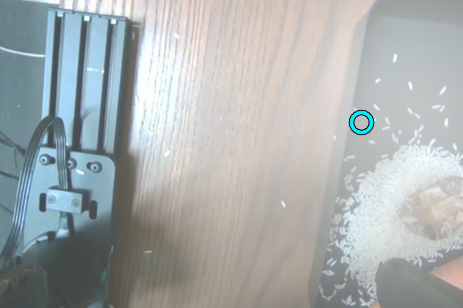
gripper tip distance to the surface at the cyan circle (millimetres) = 233
